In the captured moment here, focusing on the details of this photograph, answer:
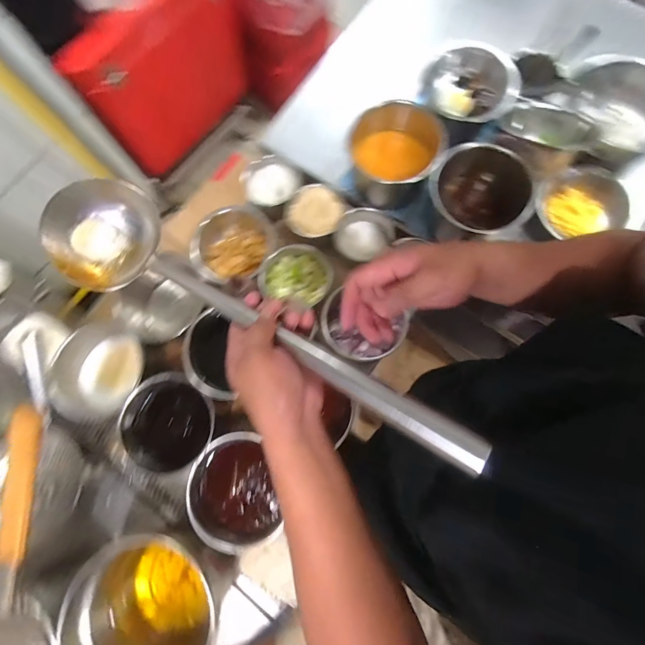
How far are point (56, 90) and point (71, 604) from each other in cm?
127.8

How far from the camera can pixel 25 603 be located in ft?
1.712

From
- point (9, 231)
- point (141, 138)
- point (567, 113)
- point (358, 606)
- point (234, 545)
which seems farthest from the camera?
point (141, 138)

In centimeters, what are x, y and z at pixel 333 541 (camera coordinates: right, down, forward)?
(1.0, 19.0, 30.1)

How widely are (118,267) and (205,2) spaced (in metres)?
1.301

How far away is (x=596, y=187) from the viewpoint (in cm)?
67.2

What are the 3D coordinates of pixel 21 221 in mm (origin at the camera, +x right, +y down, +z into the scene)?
(-986, -333, 1135)

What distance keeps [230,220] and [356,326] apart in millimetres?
520

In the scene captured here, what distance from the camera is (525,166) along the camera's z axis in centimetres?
61.8

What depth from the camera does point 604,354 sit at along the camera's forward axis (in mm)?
242

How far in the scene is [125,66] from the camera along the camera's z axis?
1335 mm

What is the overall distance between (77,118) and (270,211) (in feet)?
2.795

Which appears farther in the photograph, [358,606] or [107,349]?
[107,349]

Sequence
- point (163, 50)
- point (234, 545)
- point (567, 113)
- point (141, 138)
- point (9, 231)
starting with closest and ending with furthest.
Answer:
1. point (234, 545)
2. point (567, 113)
3. point (9, 231)
4. point (163, 50)
5. point (141, 138)

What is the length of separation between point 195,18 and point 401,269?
1.535 metres

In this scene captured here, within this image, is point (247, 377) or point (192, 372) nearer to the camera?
point (247, 377)

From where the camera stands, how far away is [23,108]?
96.5cm

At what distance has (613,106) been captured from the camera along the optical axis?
2.286ft

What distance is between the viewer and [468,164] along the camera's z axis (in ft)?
2.109

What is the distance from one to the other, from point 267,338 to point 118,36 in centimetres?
127.5

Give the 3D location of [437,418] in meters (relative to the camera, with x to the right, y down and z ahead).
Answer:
(0.095, 0.080, 0.288)

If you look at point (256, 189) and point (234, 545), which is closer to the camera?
point (234, 545)

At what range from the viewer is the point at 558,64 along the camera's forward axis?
664 millimetres
